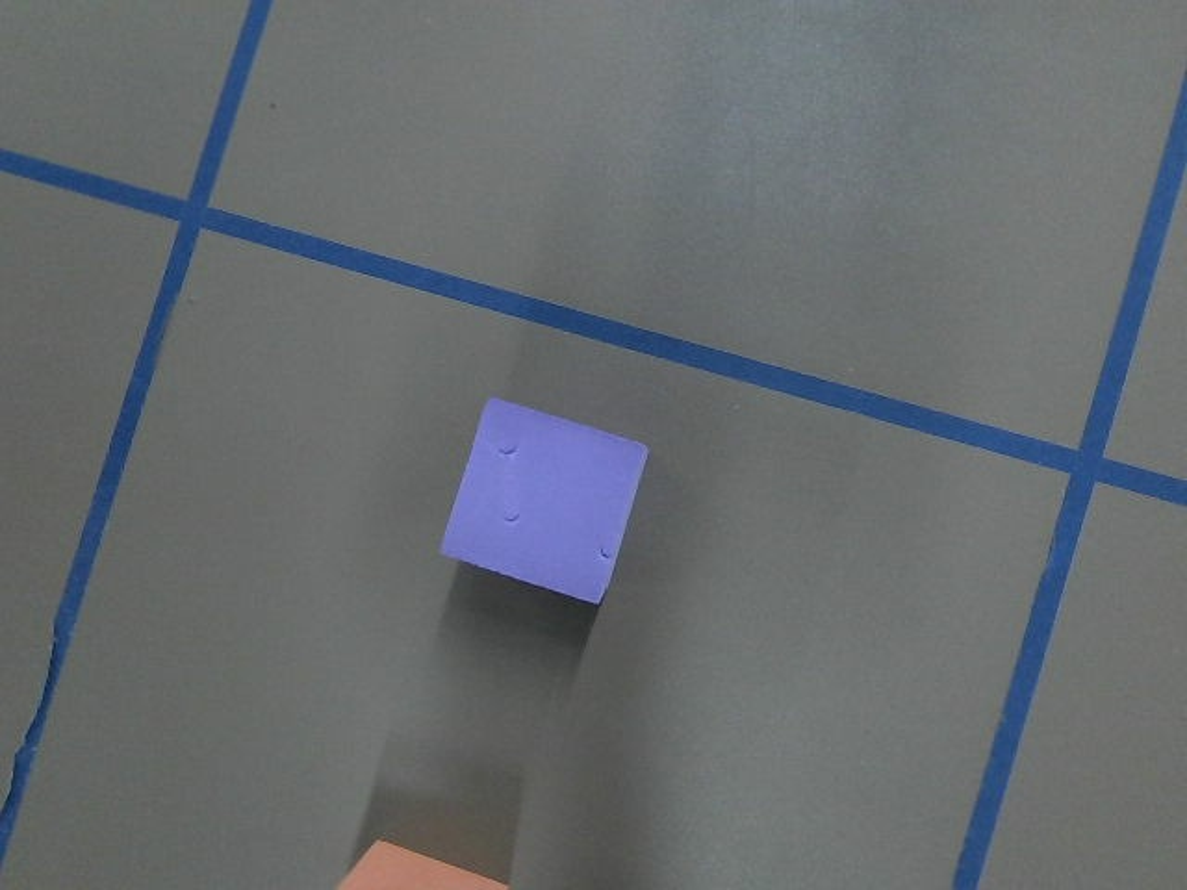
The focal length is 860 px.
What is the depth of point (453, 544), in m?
0.314
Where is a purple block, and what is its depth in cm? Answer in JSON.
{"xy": [542, 508], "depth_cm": 31.2}
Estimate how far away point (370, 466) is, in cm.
38.0
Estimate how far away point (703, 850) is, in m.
0.360
